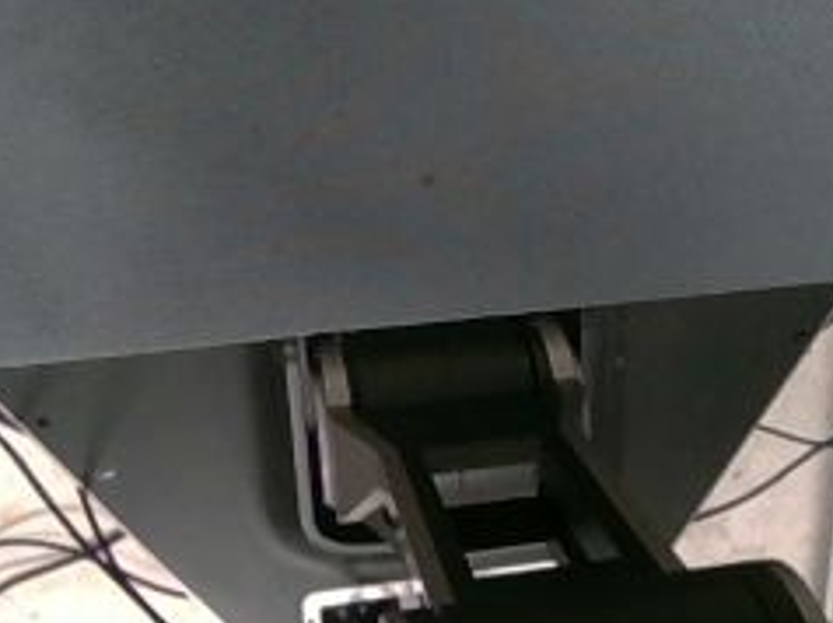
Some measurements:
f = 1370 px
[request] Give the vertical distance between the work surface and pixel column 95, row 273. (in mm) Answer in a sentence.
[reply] Measured up from the work surface, pixel column 95, row 273 is at 0 mm.
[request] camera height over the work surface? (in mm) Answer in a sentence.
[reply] The camera is 195 mm above the work surface.
